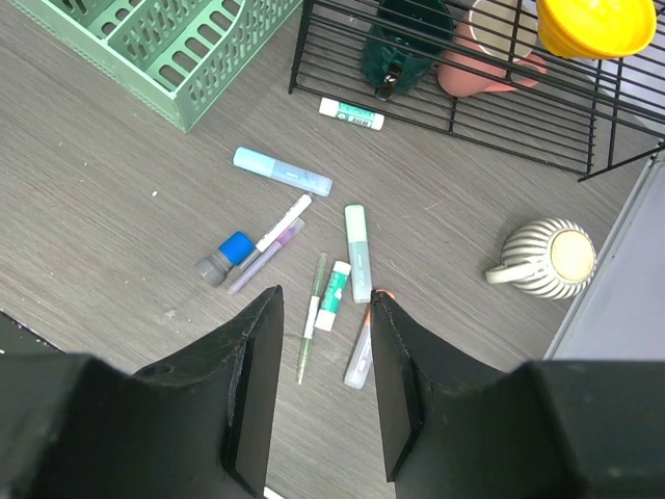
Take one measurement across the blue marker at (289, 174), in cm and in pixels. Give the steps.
Actual size ≈ 11.8 cm
Edge pixels: (234, 155), (330, 188)
Size in the image = √((330 − 234)² + (188 − 155)²) = 102 px
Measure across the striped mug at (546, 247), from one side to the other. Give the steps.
Actual size ≈ 9.4 cm
Edge pixels: (533, 294), (555, 218)
Size in the image = √((555 − 533)² + (294 − 218)²) = 79 px
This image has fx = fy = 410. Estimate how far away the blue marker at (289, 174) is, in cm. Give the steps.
Distance from the camera = focal length × actual size ÷ size in the image = 410 × 11.8 ÷ 102 = 47.4 cm
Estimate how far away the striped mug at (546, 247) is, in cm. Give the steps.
Distance from the camera = focal length × actual size ÷ size in the image = 410 × 9.4 ÷ 79 = 48.8 cm
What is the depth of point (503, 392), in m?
0.040
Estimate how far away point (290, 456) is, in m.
0.457
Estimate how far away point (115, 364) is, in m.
0.433
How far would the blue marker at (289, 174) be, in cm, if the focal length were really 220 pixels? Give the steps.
Distance from the camera = focal length × actual size ÷ size in the image = 220 × 11.8 ÷ 102 = 25.5 cm
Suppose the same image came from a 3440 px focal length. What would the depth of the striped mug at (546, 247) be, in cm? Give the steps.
Distance from the camera = focal length × actual size ÷ size in the image = 3440 × 9.4 ÷ 79 = 409.3 cm
